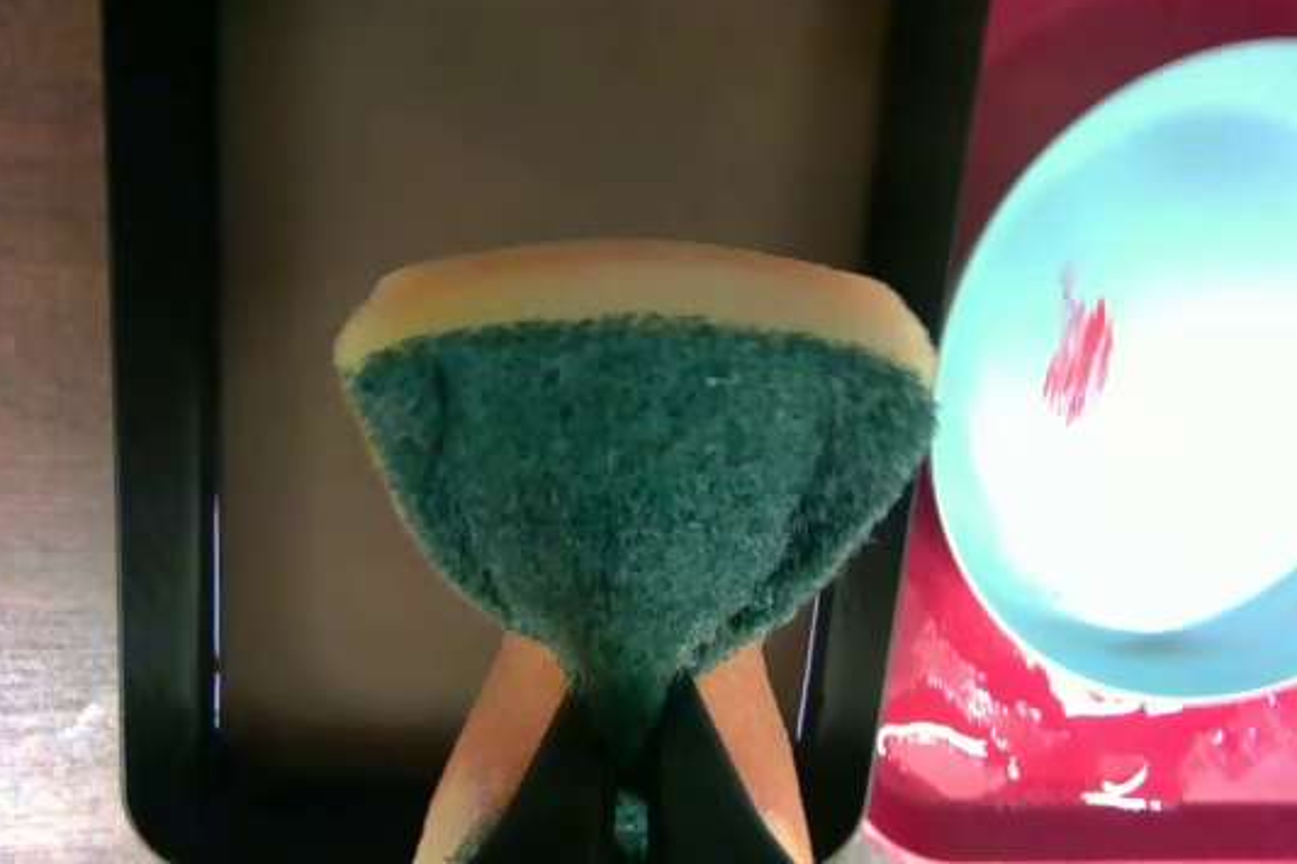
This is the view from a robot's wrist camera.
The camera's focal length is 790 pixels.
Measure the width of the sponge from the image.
About 4.7cm.

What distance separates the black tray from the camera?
About 21.3cm.

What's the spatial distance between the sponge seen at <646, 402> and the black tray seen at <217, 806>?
About 20.9cm.

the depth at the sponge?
About 7.3cm.

